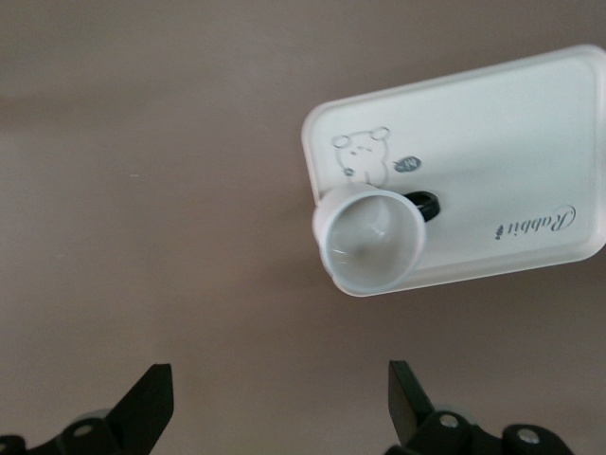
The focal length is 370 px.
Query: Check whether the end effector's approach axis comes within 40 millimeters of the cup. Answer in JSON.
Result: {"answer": false}
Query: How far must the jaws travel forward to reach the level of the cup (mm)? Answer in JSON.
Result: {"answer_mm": 254}
